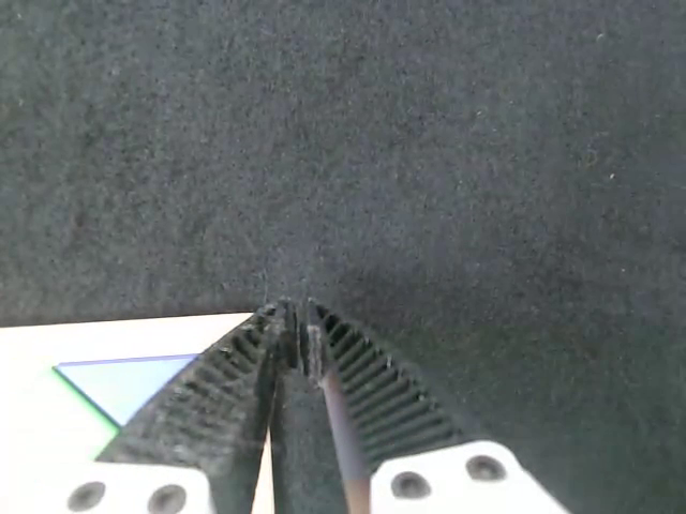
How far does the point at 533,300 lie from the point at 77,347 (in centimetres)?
13.9

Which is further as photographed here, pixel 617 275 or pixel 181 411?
pixel 617 275

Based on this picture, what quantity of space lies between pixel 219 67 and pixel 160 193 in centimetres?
4.4

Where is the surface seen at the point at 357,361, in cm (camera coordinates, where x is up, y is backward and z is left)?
(-2.5, -10.8, -0.5)

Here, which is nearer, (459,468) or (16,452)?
(459,468)

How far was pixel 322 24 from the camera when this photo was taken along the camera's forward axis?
160 millimetres

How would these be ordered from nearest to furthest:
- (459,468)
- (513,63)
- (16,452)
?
(459,468)
(16,452)
(513,63)

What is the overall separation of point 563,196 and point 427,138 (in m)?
0.048

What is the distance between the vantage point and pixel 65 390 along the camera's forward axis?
5.53 inches

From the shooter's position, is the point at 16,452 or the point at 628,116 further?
the point at 628,116

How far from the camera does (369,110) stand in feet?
0.519

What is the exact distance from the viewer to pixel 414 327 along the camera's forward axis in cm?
15.3

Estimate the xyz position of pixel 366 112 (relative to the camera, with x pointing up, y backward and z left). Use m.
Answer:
(0.044, -0.158, -0.010)

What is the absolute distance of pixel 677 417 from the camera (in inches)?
6.08

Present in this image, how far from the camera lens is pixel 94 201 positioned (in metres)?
0.151

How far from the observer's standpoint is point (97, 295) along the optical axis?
0.148 metres

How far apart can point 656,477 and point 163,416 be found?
0.499ft

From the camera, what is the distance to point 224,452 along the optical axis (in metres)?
0.083

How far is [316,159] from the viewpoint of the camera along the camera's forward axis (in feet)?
0.511

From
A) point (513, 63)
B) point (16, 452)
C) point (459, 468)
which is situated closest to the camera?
point (459, 468)

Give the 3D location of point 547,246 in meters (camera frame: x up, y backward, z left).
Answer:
(0.001, -0.157, -0.068)

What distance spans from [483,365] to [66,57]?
0.163m

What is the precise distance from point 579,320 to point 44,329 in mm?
163
